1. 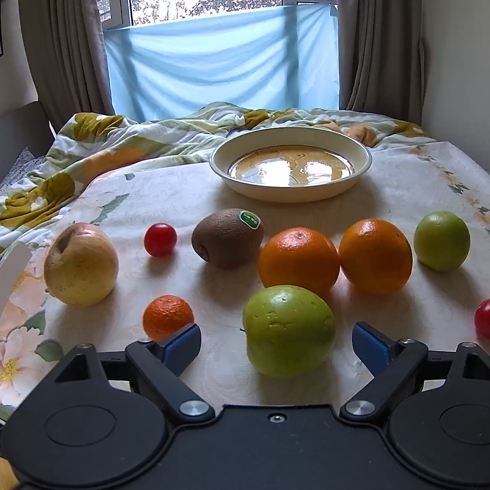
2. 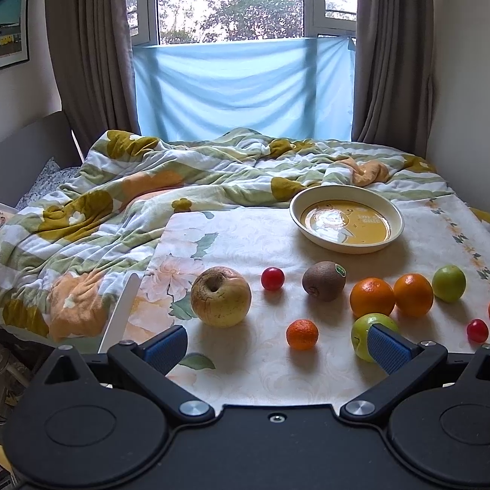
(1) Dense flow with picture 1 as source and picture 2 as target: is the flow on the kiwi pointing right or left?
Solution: Right
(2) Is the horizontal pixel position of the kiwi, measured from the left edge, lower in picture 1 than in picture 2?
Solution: Yes
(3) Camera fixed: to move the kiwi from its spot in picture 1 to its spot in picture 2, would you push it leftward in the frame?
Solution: No
